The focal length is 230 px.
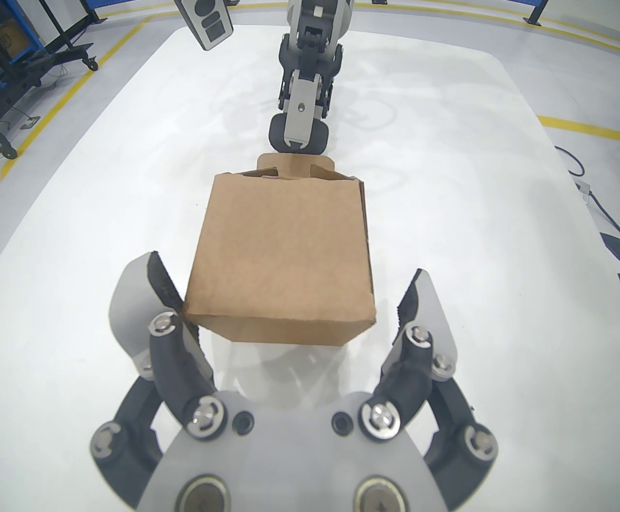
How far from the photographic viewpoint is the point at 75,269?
190mm

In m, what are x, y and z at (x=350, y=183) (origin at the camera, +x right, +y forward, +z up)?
(0.030, 0.125, 0.041)

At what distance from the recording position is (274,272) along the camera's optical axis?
3.87 inches

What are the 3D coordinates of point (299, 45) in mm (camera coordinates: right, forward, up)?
(2, 164, 159)

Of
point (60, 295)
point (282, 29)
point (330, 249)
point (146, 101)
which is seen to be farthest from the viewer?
point (282, 29)

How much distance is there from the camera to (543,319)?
171 millimetres

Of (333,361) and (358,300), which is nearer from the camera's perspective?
(358,300)

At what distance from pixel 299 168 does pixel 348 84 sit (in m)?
0.21

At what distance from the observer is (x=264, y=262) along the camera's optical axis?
101 millimetres

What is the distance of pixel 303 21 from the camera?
160 mm

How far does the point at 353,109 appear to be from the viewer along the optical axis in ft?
0.95

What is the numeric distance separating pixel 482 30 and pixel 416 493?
3009 mm

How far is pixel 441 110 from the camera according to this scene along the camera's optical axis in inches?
11.52

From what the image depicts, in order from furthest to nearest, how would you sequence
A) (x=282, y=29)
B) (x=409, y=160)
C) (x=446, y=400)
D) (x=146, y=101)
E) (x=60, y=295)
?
(x=282, y=29) → (x=146, y=101) → (x=409, y=160) → (x=60, y=295) → (x=446, y=400)

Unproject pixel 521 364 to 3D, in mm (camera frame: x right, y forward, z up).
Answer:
(164, 157, -76)

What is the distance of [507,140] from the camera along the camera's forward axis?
0.883 ft

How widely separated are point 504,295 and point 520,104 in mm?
326

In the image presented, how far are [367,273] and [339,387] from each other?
9.5 cm

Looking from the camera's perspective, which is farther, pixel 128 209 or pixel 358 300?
pixel 128 209

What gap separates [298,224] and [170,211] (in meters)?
0.16

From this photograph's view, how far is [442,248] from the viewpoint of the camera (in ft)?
0.66

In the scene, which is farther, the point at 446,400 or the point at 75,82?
the point at 75,82

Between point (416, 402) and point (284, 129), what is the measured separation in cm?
22.0
